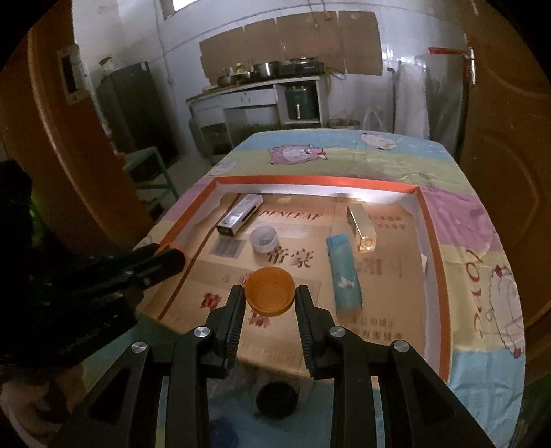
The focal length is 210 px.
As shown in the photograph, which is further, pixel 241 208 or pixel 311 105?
pixel 311 105

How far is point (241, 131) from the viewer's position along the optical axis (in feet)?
6.116

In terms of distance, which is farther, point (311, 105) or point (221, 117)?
point (221, 117)

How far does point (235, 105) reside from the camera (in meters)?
1.514

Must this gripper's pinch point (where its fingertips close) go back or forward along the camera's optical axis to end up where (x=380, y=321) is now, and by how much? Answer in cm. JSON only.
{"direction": "forward", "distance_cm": 2.5}

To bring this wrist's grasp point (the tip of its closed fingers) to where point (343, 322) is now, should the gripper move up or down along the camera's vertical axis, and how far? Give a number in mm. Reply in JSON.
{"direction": "down", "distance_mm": 36}

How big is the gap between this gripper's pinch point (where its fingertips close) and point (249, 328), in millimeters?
67

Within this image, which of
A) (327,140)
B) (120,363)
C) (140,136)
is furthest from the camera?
(140,136)

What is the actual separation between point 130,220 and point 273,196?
230 mm

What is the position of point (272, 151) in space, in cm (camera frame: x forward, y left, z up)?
(44.4, -0.2, 18.7)

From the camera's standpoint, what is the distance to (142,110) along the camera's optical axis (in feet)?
6.028

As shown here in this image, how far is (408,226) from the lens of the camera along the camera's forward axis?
213mm

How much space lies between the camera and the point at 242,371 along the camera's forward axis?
0.148 m

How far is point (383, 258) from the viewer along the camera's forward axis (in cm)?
19.4

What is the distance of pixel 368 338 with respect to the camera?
146 mm

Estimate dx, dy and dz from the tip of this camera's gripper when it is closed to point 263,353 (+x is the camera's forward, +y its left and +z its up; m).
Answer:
(0.028, 0.008, -0.060)

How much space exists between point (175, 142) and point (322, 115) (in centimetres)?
201.3

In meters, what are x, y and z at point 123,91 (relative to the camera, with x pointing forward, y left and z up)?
(1.497, 1.635, 1.601)

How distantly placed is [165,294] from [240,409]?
0.151m

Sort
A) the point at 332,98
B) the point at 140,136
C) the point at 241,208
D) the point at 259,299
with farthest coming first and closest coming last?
the point at 140,136, the point at 332,98, the point at 241,208, the point at 259,299

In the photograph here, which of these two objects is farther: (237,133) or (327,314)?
(237,133)

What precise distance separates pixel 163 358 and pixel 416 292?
0.202 m

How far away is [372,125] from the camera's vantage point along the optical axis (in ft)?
3.354

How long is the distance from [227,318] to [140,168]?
8.619 ft

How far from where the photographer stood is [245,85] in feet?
4.376

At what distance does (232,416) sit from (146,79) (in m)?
2.988

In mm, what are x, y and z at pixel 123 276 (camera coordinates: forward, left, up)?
(103, 89, -24)
